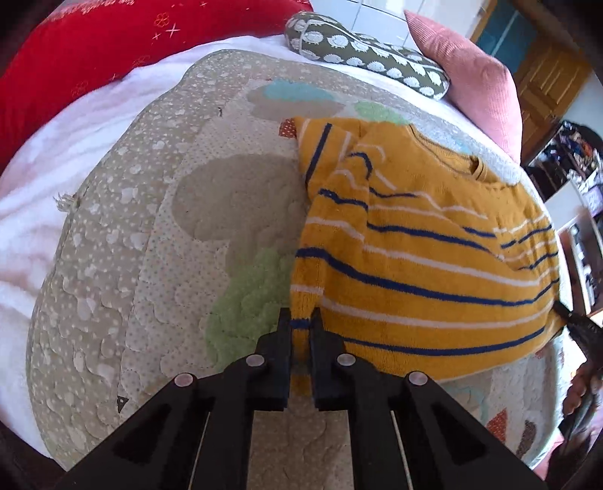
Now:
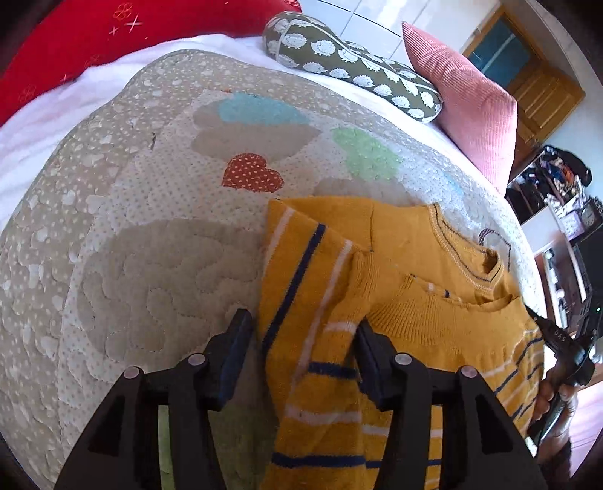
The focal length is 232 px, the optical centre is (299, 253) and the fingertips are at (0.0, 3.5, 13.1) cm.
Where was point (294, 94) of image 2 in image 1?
[320, 79]
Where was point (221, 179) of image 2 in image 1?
[278, 132]
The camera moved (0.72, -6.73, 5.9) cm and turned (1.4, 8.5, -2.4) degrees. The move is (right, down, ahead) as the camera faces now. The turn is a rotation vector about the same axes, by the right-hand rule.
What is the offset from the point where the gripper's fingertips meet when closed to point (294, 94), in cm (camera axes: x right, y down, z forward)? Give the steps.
In image 1: (320, 79)
Lens distortion: too large to triangulate
Depth by eye ≈ 24.1 cm
Right of the camera ≈ -0.6 cm
Down from the camera ≈ -19.9 cm
From the fingertips = (right, down, depth) - fingertips = (-0.6, -19.9, 24.1) - (0.0, 3.5, 13.1) = (-0.6, -23.4, 11.0) cm
Would closing now pinch that exact spot? no
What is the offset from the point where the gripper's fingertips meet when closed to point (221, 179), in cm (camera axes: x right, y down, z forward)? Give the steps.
In image 1: (278, 132)
Lens distortion: too large to triangulate
Depth by eye ≈ 15.6 cm
Right of the camera ≈ -5.6 cm
Down from the camera ≈ -5.4 cm
From the fingertips = (right, down, depth) - fingertips = (-5.6, -5.4, 15.6) - (0.0, 3.5, 13.1) = (-5.6, -8.9, 2.5) cm
Would closing now pinch that exact spot? no
